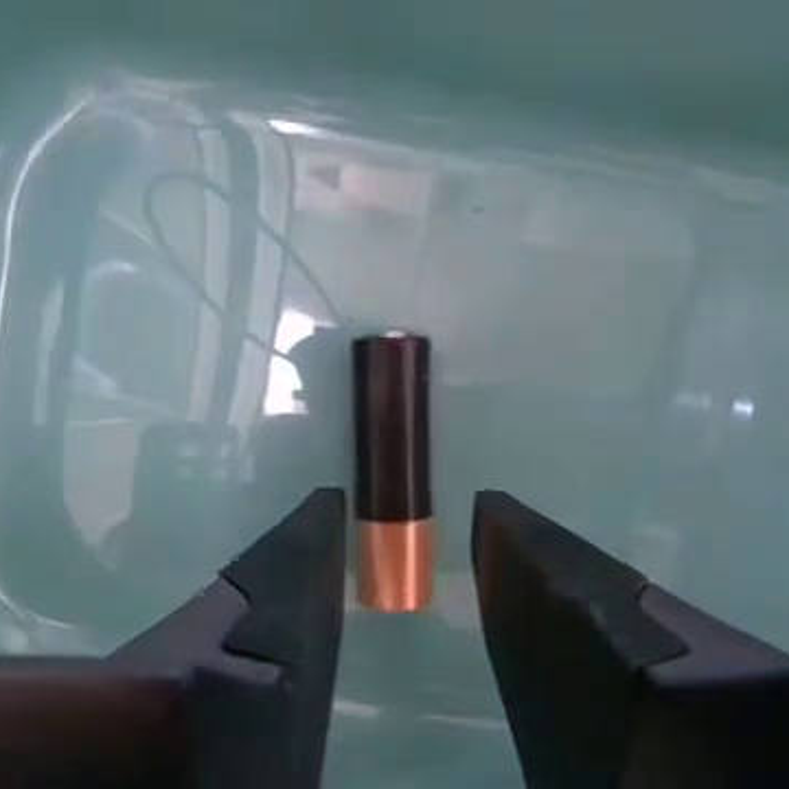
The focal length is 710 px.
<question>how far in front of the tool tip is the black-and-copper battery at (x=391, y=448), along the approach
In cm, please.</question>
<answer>1.2</answer>
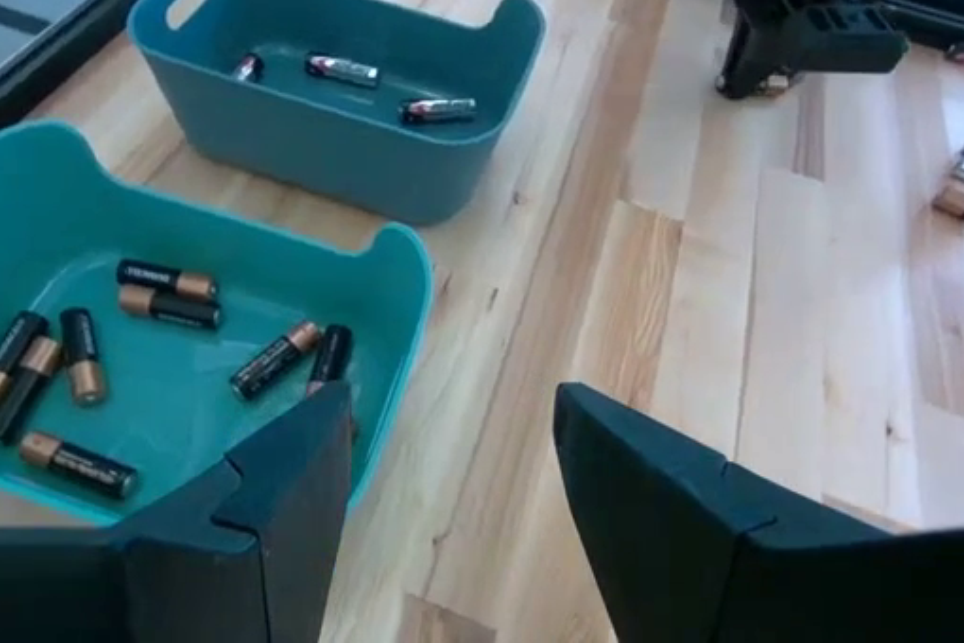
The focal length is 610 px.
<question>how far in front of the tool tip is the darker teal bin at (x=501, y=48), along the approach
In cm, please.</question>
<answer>31.2</answer>
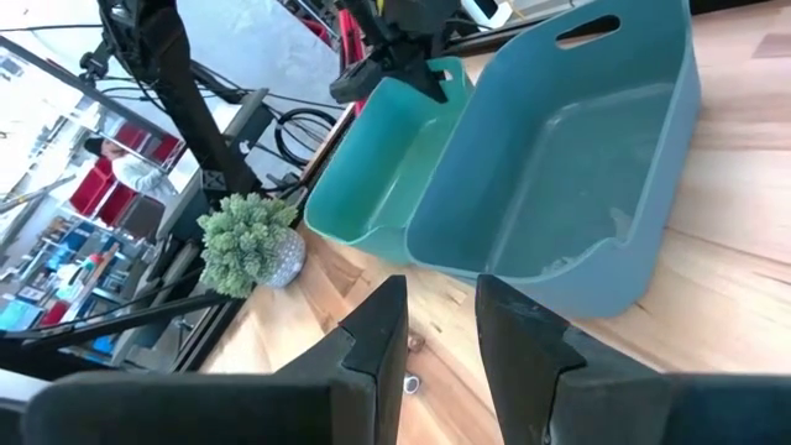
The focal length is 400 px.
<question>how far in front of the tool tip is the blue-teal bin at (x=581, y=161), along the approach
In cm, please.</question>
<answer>21.0</answer>
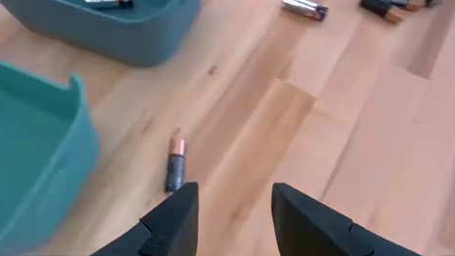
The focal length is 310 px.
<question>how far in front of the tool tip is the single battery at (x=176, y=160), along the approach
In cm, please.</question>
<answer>15.1</answer>
